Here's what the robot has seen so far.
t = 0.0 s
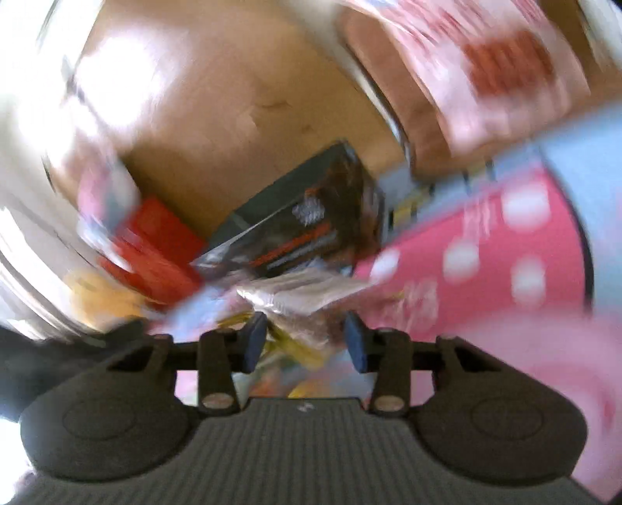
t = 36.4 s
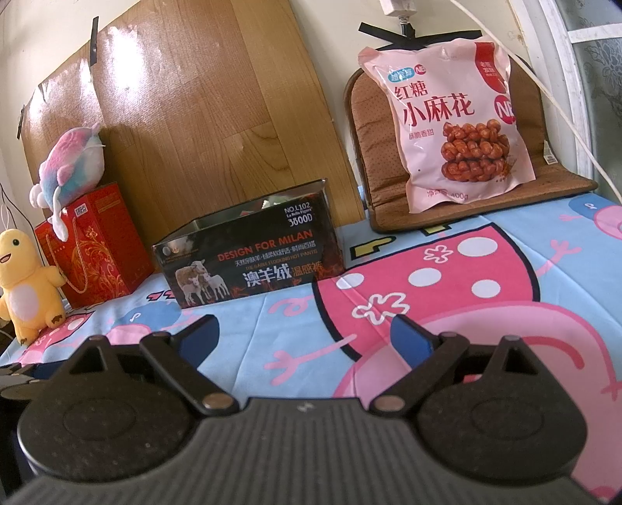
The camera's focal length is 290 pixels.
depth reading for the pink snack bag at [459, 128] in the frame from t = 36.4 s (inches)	12
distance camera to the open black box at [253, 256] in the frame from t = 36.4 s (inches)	11
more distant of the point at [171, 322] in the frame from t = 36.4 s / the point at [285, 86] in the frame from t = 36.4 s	point at [285, 86] in the frame from t = 36.4 s
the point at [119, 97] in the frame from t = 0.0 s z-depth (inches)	16
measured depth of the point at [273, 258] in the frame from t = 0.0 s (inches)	11
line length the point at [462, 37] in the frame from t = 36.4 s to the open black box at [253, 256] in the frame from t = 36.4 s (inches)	19
